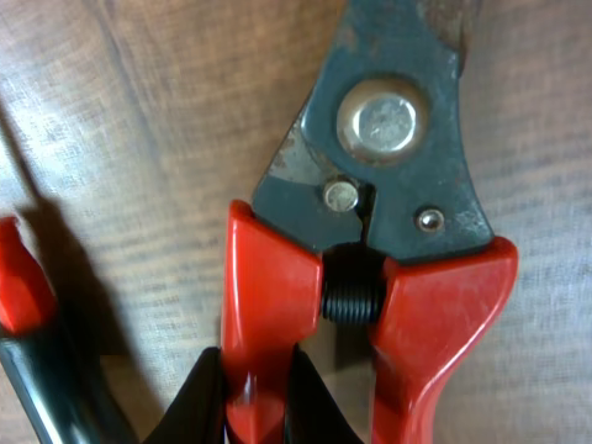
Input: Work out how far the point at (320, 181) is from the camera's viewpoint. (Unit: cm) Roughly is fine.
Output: 7 centimeters
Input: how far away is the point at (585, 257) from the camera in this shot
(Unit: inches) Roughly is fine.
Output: 3 inches
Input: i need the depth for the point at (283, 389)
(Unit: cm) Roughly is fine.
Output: 8 centimeters
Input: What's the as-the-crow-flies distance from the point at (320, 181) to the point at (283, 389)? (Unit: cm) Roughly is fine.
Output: 4 centimeters
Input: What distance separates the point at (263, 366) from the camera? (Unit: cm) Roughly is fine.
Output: 7 centimeters
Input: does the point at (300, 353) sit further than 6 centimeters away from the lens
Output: yes
